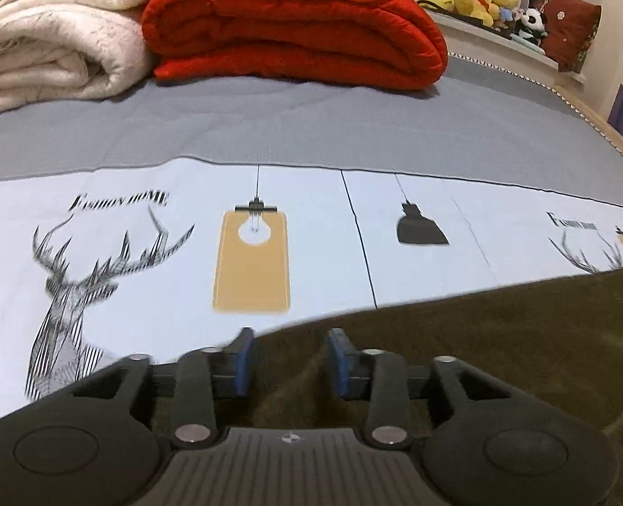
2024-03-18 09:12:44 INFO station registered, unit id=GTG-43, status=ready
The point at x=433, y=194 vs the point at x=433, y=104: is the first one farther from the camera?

No.

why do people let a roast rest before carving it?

resting helps the meat hold on to its juices so it stays moist when sliced.

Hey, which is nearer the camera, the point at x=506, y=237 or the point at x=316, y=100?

The point at x=506, y=237.

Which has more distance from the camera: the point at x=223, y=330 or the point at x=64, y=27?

The point at x=64, y=27.

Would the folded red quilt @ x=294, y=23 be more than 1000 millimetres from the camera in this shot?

No.

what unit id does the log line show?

unit id GTG-43

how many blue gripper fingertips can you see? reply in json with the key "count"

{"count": 2}

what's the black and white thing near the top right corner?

it looks like a small panda toy.

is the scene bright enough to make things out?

yes, it's lit well enough to make things out clearly.

